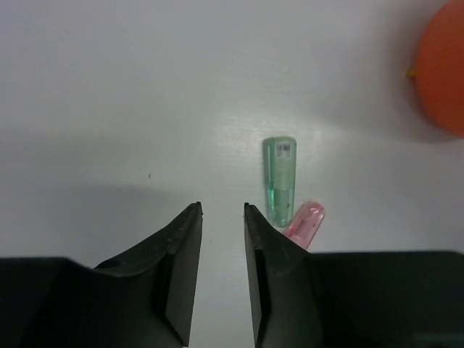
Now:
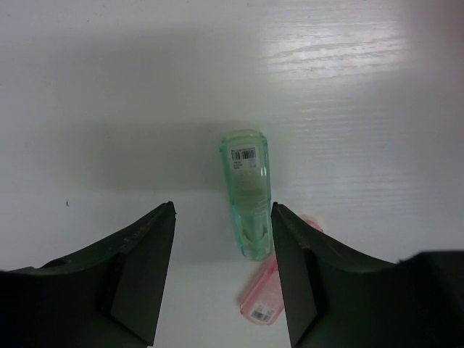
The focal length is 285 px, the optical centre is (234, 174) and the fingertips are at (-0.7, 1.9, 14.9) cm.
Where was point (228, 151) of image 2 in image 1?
[275, 144]
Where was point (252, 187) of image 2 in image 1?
[286, 170]
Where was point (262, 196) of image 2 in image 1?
[290, 177]
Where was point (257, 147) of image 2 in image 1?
[291, 145]
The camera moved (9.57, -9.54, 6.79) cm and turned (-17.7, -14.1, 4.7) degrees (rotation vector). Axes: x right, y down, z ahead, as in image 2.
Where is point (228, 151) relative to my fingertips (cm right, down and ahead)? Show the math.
In image 1: (275, 144)
Lens distortion: small
Corrected for the turn = (275, 144) rotated by (17.7, 14.1, -4.7) degrees = (352, 35)
Disparity in x = 352 - 228 = 124 px
Pixels from centre = 352 - 234 = 118 px
Depth = (focal length * move right - pixels from centre * move ahead) / disparity = (285 * 9.57 - 118 * 6.79) / 124 = (2727.45 - 801.22) / 124 = 1926.23 / 124 = 15.5 cm
Right of the camera = (x - centre x) * depth / focal length = (228 - 234) * 15.5 / 285 = -0.3 cm
Down from the camera = (y - centre y) * depth / focal length = (151 - 174) * 15.5 / 285 = -1.3 cm
From the fingertips = (right, down, depth) - fingertips = (-0.3, -1.3, 15.5) - (-0.7, 1.9, 14.9) = (0.4, -3.2, 0.6) cm
Between the fingers? no
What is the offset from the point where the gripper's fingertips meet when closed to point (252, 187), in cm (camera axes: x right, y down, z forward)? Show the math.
In image 1: (286, 170)
Lens distortion: small
Corrected for the turn = (286, 170) rotated by (17.7, 14.1, -4.7) degrees = (365, 66)
Disparity in y = 66 - 187 = -121 px
Pixels from centre = 66 - 174 = -108 px
Depth = (focal length * move down - pixels from centre * move ahead) / disparity = (285 * (-9.54) - (-108) * 6.79) / (-121) = (-2718.9 - (-733.32)) / (-121) = -1985.58 / (-121) = 16.4 cm
Right of the camera = (x - centre x) * depth / focal length = (252 - 234) * 16.4 / 285 = 1.0 cm
Down from the camera = (y - centre y) * depth / focal length = (187 - 174) * 16.4 / 285 = 0.7 cm
From the fingertips = (right, down, depth) - fingertips = (1.0, 0.7, 16.4) - (-0.7, 1.9, 14.9) = (1.7, -1.2, 1.5) cm
Between the fingers? no
